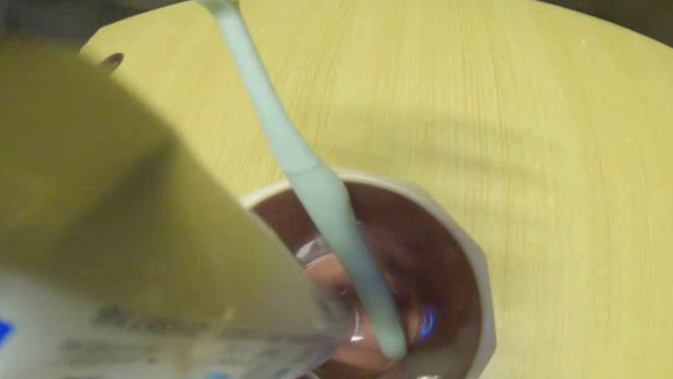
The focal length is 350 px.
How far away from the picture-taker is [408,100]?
0.24 meters

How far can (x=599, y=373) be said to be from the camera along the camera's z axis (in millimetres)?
145

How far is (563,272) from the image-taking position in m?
0.18

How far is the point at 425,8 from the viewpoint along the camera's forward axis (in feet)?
0.95

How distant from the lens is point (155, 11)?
1.239 ft

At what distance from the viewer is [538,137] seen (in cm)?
21.8

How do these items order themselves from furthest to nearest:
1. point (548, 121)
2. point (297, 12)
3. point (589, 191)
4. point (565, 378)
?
point (297, 12) → point (548, 121) → point (589, 191) → point (565, 378)

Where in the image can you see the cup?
(458, 320)

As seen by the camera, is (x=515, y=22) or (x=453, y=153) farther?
(x=515, y=22)

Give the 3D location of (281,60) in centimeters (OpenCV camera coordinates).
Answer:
(-4.8, -12.8, 27.9)

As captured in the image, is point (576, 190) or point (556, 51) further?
point (556, 51)

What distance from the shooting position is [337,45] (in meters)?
0.28

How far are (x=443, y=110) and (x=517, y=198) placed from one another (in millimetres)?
88

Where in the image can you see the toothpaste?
(96, 308)

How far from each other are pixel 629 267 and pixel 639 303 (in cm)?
3.1

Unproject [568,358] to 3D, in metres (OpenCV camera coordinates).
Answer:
(0.145, 0.113, 0.155)

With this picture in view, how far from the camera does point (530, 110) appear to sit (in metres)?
0.23

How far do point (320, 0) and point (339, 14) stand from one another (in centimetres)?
4.2

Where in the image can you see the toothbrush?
[303,158]

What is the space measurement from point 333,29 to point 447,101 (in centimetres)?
13.5
